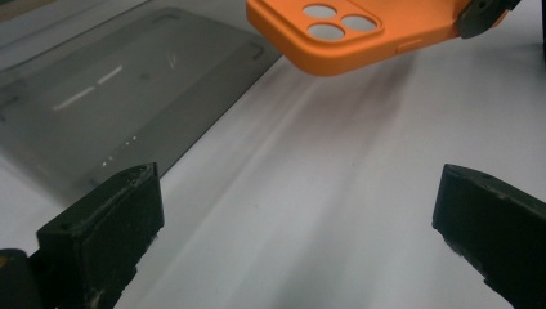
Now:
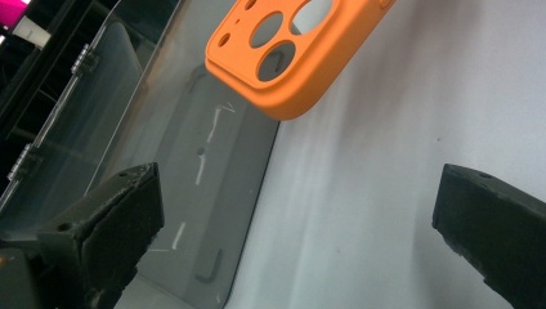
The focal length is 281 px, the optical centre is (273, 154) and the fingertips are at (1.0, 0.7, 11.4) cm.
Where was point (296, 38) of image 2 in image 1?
[345, 28]
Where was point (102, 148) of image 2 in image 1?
out of view
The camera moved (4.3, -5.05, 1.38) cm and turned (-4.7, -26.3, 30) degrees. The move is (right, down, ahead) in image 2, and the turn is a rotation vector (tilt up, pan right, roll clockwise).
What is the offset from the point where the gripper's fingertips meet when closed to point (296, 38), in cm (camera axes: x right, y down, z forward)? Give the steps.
Match in image 1: (345, 28)
Lens distortion: small
With the camera's turn undone = (345, 28) rotated by (4.7, 26.3, -30) degrees = (404, -91)
Parallax in y = -91 - 38 = -129 px
Pixels from centre = -91 - 154 = -245 px
Depth = (focal length · move down - pixels from centre · move ahead) / parallax = (281 · (-5.05) - (-245) · 1.38) / (-129) = (-1419.05 - (-338.1)) / (-129) = -1080.95 / (-129) = 8.4 cm
Right of the camera = (x - centre x) · depth / focal length = (296 - 273) · 8.4 / 281 = 0.7 cm
Down from the camera = (y - centre y) · depth / focal length = (38 - 154) · 8.4 / 281 = -3.5 cm
Offset = (right, down, depth) - fingertips = (0.7, -3.5, 8.4) - (1.0, 0.7, 11.4) = (-0.3, -4.2, -3.0) cm
Between the fingers? no
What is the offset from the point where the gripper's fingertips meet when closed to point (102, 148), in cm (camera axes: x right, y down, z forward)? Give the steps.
Match in image 1: out of view, so can't triangulate
Depth ≈ 27.3 cm
Right of the camera ≈ -16.8 cm
Down from the camera ≈ -0.6 cm
Offset = (right, down, depth) - fingertips = (-16.8, -0.6, 27.3) - (1.0, 0.7, 11.4) = (-17.8, -1.3, 15.9) cm
Between the fingers? no
